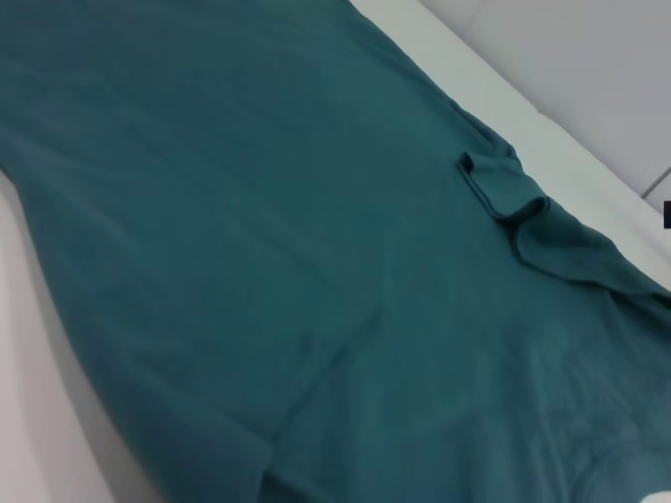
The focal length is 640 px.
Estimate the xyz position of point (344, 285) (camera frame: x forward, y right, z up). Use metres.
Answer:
(0.323, 0.008, -0.015)

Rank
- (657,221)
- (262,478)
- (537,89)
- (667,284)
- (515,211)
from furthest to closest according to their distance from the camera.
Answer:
(537,89)
(657,221)
(667,284)
(515,211)
(262,478)

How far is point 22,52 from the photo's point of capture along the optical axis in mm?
321

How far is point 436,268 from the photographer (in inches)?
15.43

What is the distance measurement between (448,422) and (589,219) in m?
0.444

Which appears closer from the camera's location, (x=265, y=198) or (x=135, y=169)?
(x=135, y=169)

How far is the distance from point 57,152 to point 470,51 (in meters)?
0.840

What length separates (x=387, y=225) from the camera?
39.8 cm

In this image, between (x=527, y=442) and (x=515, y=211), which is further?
(x=515, y=211)

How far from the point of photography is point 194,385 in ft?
0.738

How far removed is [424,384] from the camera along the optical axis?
0.300m

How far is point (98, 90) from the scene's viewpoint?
1.096ft

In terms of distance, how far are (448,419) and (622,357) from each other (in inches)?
8.15

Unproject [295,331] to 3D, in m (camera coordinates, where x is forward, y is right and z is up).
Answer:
(0.276, -0.014, -0.033)

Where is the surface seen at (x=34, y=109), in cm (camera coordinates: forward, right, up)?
(28.8, -13.1, 6.6)

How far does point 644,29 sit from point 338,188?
669 mm

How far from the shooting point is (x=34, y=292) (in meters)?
0.230

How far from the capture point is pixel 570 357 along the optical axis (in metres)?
0.399

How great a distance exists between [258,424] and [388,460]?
0.057 metres

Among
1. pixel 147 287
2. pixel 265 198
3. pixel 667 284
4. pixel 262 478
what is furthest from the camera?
pixel 667 284

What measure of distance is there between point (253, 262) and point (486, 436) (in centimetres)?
13.4

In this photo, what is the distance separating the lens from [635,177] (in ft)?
2.885

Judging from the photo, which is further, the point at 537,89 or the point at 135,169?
the point at 537,89
